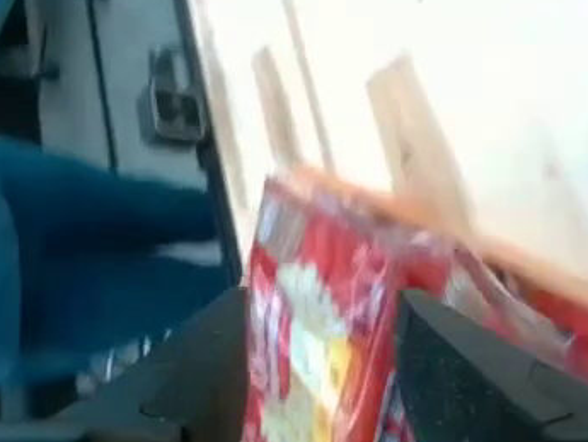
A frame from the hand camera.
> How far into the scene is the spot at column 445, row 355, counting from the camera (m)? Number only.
0.079
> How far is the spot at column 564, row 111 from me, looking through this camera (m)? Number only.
0.258
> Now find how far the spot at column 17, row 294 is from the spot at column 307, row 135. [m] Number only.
0.537
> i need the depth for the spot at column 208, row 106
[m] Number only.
0.448
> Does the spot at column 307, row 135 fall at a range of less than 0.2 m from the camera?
No.
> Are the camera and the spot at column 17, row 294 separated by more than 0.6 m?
Yes.
